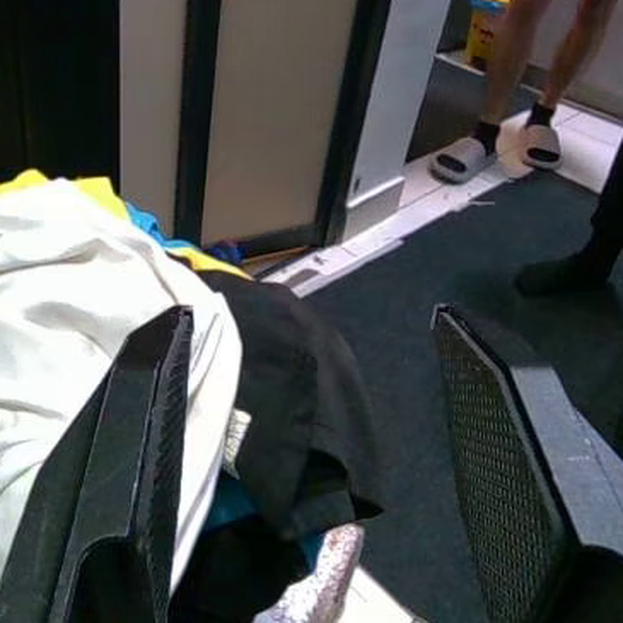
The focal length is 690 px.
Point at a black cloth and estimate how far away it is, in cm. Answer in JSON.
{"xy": [309, 456], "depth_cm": 30.4}
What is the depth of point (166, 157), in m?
1.072
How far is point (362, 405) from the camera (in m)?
0.372
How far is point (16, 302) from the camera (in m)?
0.280
